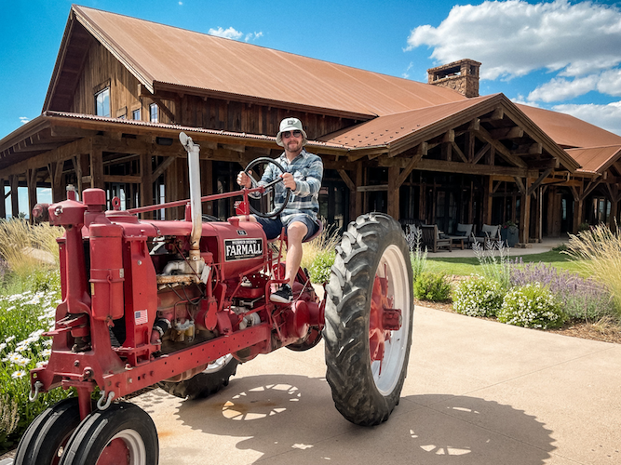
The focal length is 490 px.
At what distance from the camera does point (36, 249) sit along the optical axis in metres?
8.41

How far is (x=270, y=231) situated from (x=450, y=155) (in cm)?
1074

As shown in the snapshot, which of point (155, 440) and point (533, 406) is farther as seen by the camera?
point (533, 406)

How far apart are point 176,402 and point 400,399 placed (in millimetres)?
1568

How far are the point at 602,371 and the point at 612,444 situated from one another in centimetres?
139

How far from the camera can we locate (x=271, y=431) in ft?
9.61

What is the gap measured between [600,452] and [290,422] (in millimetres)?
1764

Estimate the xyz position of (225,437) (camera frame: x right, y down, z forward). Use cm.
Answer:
(-49, 119, 285)

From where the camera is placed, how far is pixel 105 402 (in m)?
1.88

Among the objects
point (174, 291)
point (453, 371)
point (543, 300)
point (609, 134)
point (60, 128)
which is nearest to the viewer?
point (174, 291)

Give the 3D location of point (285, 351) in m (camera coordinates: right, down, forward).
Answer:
(-0.24, 1.12, 4.63)

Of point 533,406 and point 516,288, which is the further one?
point 516,288

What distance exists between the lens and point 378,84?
1919cm

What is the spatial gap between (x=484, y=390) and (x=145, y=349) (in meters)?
2.59

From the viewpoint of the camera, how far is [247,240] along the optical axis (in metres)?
2.77

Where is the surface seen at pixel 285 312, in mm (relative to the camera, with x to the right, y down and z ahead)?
(-156, 502, 3052)

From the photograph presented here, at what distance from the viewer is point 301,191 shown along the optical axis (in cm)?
304

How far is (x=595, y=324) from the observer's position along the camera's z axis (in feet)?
18.2

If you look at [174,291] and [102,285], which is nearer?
[102,285]

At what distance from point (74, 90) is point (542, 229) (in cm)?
2019

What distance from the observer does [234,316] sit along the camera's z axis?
2690 mm

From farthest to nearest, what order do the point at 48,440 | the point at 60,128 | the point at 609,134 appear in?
1. the point at 609,134
2. the point at 60,128
3. the point at 48,440

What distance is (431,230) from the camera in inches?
538
